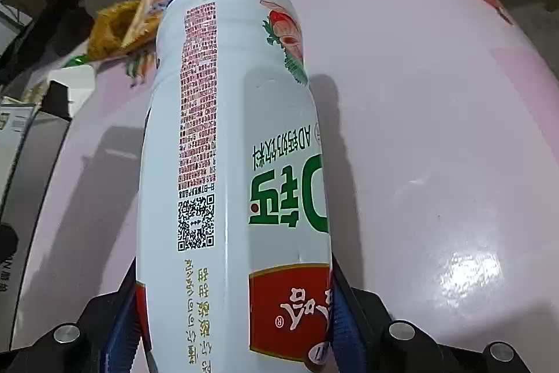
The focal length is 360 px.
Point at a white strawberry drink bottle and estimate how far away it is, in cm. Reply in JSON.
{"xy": [234, 202], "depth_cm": 8.7}
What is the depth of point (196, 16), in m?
0.108
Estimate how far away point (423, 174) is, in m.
0.133
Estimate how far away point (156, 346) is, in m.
0.085
